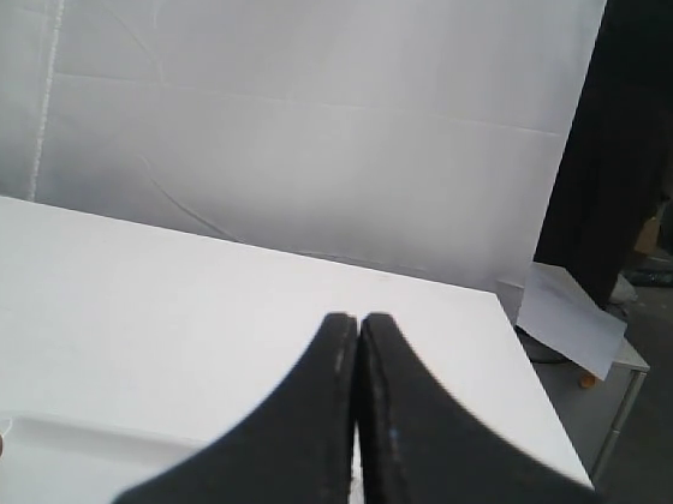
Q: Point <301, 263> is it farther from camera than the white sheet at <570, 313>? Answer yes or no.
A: no
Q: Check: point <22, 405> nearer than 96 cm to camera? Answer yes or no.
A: yes
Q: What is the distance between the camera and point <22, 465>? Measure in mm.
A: about 363 mm
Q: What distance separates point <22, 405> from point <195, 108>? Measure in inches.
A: about 18 in
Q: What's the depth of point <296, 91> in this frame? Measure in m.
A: about 0.74 m
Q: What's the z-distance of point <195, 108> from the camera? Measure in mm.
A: about 755 mm
